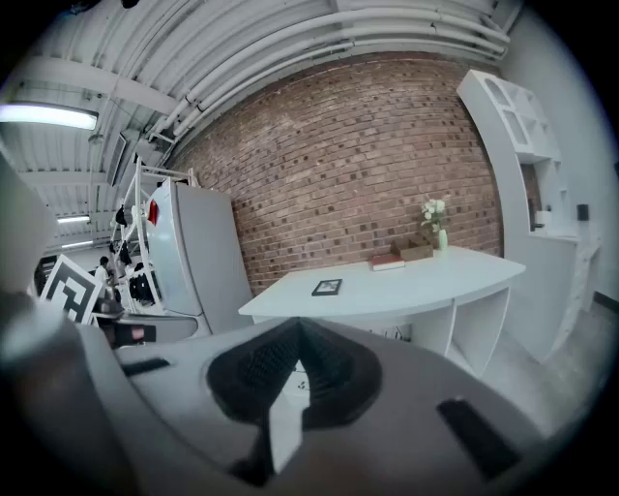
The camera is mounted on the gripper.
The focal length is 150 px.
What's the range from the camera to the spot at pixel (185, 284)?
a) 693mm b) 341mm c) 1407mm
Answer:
a)
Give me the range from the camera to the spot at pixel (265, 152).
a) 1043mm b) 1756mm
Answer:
a)
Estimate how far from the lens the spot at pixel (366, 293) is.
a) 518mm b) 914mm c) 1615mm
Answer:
a)
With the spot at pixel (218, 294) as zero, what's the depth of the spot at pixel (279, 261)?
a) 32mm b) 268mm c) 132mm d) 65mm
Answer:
b)
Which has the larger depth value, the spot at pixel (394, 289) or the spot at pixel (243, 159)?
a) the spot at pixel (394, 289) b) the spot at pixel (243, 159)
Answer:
b)
